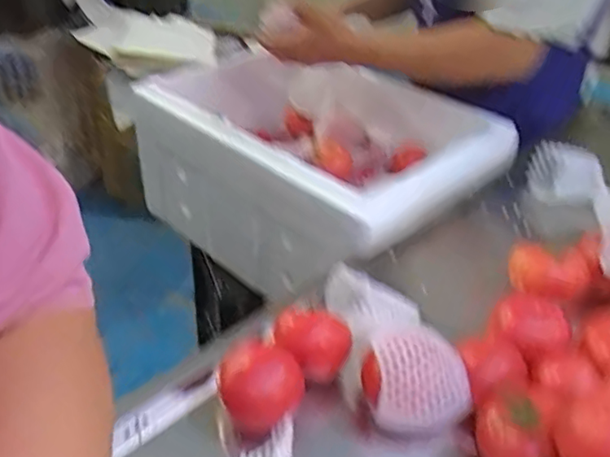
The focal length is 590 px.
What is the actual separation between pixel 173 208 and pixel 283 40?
348 millimetres

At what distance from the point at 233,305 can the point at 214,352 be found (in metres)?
0.434

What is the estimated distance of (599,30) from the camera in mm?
743

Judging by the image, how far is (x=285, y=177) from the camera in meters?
0.775

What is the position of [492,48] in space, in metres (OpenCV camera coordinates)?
(0.287, -0.277, 0.914)

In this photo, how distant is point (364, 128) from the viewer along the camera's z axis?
1059mm

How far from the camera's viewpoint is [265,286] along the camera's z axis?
3.011 feet

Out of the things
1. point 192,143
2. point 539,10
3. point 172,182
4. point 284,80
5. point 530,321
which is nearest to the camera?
point 530,321

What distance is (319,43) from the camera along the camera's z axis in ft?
3.032

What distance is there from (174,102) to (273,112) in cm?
28.2

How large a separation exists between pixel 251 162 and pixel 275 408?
424 millimetres

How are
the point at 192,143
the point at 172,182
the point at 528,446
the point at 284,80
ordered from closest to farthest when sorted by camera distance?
the point at 528,446 → the point at 192,143 → the point at 172,182 → the point at 284,80

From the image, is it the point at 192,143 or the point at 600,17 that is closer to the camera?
the point at 600,17

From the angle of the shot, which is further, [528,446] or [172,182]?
[172,182]

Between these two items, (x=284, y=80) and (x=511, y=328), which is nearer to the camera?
(x=511, y=328)

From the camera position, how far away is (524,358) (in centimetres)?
52.9

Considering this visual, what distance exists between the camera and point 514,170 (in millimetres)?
907

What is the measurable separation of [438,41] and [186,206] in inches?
20.93

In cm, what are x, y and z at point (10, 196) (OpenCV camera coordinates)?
(-14.4, -1.6, 28.5)

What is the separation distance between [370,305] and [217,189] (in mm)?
436

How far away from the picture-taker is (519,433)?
0.446m

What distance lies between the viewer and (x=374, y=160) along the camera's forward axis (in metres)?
1.056

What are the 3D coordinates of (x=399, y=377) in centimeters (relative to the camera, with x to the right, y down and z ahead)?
(7.6, 12.1, 48.1)
